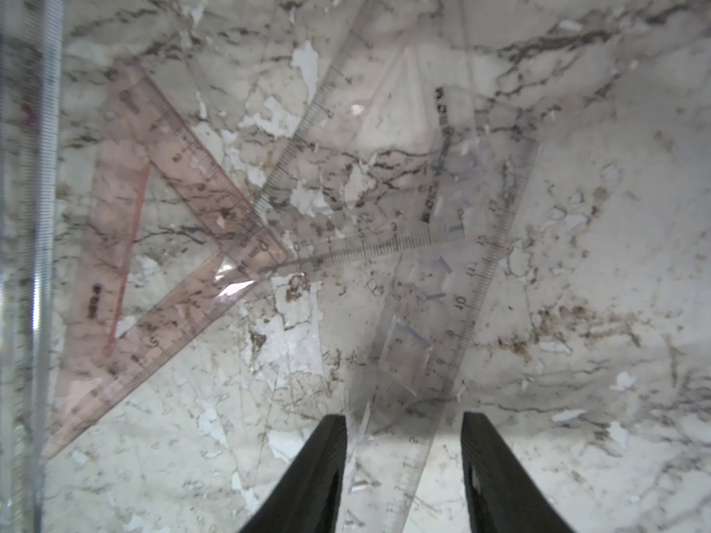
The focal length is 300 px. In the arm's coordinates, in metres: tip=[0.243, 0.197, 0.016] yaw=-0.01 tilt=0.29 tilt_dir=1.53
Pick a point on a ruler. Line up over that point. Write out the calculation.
Ruler: at (401, 393)
Going straight down, the gripper lands at: (397, 412)
Offset right in the picture ~ 0.001 m
Offset up in the picture ~ 0.007 m
Picture right, in the arm's axes = (cos(yaw), sin(yaw)) = (cos(-0.01), sin(-0.01)) = (1.000, -0.010)
Picture up, in the arm's axes = (-sin(yaw), cos(yaw)) = (0.010, 1.000)
Move = offset right * picture right + offset up * picture up = 0.001 * (1.000, -0.010) + 0.007 * (0.010, 1.000) = (0.001, 0.007) m
Target = tip + move = (0.243, 0.197) + (0.001, 0.007) = (0.244, 0.204) m
Length of the move = sqrt(0.001**2 + 0.007**2) = 0.007 m
Lined up before the move (within 0.02 m)? 0.007 < 0.02, so yes
